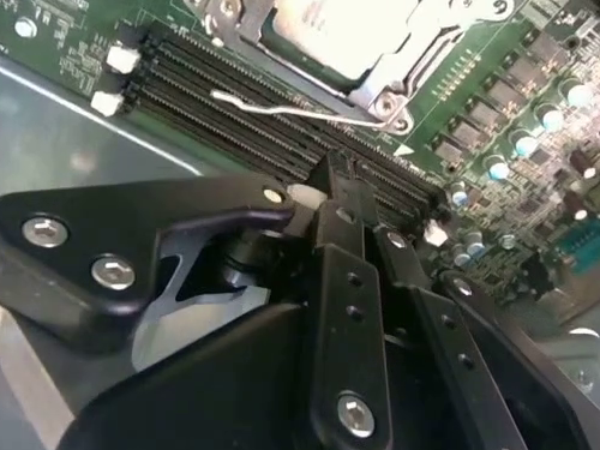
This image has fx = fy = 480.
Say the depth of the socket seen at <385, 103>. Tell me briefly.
Estimated at 18.4 centimeters.
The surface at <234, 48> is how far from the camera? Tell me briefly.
17.8 centimeters from the camera.
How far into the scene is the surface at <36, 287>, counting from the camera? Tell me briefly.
Its depth is about 6.6 centimeters.
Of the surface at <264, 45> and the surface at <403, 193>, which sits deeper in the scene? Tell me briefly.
I think the surface at <403, 193>.
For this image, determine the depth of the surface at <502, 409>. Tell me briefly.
Its depth is about 7.6 centimeters.
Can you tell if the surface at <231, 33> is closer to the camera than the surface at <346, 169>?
No.
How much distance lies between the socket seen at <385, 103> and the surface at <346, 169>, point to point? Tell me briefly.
approx 5.0 centimeters
